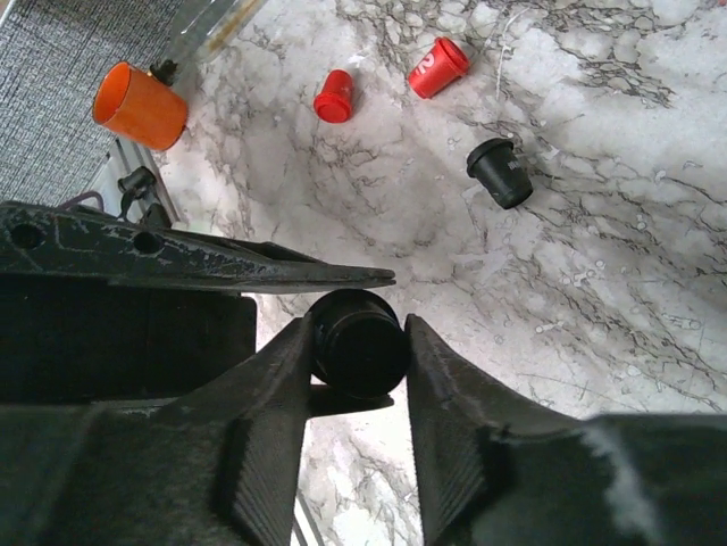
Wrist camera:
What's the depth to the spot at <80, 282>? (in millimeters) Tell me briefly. From the lens, the spot at <80, 282> is about 150mm away.
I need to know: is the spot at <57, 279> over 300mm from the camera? No
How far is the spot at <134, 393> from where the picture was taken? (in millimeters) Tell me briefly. The spot at <134, 393> has a depth from the camera of 160mm.
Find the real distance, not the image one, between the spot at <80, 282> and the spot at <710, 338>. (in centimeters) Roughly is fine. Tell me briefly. The vector from the spot at <80, 282> to the spot at <710, 338> has a length of 30cm.
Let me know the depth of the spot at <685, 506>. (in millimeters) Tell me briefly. Looking through the camera, the spot at <685, 506> is about 30mm away.
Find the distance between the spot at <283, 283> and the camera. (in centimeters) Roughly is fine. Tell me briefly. Measured from the camera, the spot at <283, 283> is 15cm away.
